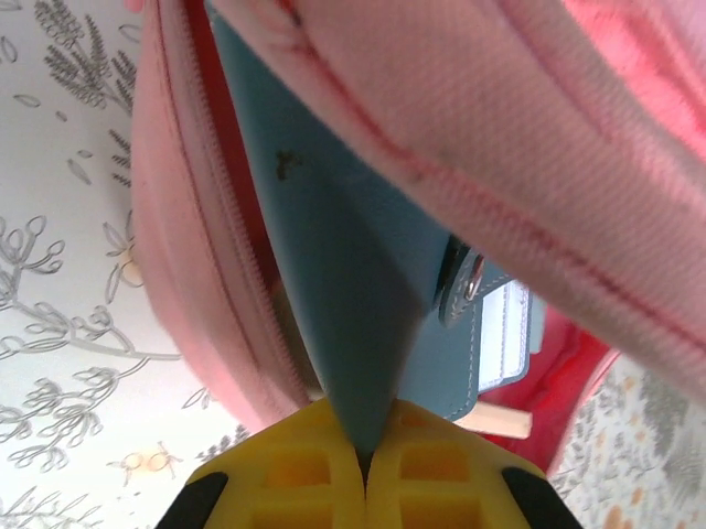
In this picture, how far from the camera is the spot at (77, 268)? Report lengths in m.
0.142 meters

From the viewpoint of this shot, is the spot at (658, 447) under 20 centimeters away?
no

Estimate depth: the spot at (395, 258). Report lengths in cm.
6.9 centimeters

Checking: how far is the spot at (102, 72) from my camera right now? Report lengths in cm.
14.0 centimeters

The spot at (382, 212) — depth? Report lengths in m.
0.066 meters

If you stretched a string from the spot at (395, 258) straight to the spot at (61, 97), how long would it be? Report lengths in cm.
13.0 centimeters

